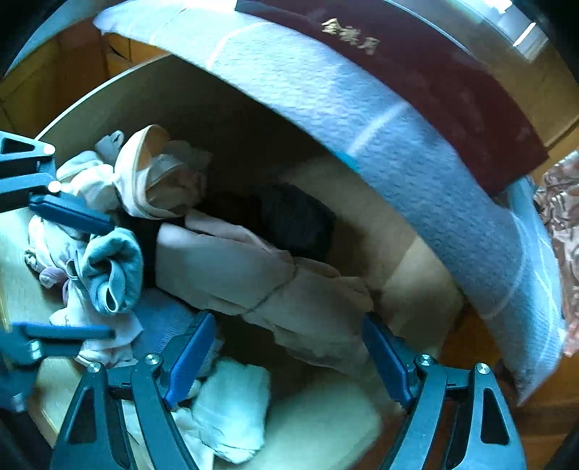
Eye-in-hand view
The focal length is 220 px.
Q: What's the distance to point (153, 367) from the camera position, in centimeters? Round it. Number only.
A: 6
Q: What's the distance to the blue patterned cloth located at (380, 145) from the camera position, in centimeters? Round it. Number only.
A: 8
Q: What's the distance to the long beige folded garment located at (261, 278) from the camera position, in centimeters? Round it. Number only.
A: 14
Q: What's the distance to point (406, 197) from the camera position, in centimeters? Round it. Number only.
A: 8
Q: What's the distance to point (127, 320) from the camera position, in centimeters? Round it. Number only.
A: 13
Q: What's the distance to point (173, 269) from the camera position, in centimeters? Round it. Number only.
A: 14
